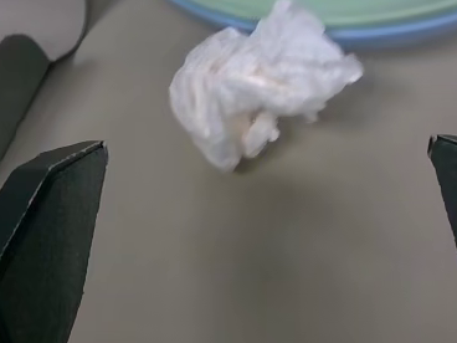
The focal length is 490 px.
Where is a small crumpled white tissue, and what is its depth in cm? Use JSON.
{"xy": [258, 83], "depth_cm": 14.0}
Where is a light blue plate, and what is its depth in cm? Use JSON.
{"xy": [391, 34], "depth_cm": 14.5}
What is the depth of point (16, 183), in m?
0.073
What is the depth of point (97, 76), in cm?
18.8
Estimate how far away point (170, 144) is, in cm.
16.9
